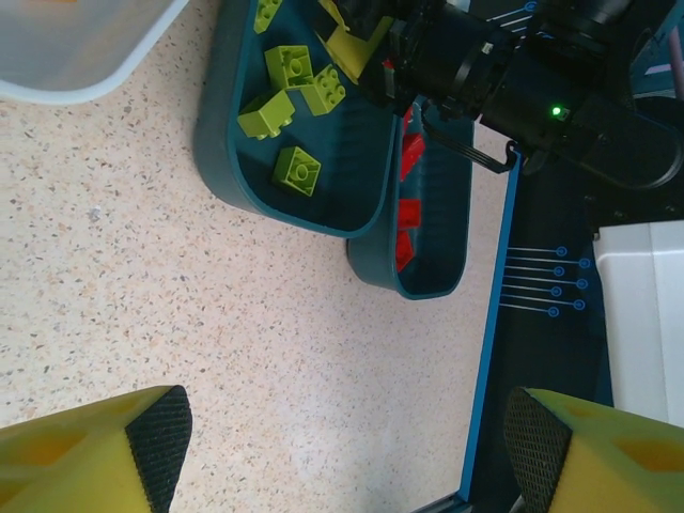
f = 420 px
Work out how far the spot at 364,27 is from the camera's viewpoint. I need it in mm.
245 millimetres.
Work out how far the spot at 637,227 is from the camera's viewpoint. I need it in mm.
223 millimetres.
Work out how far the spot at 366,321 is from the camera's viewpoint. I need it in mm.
470 millimetres.
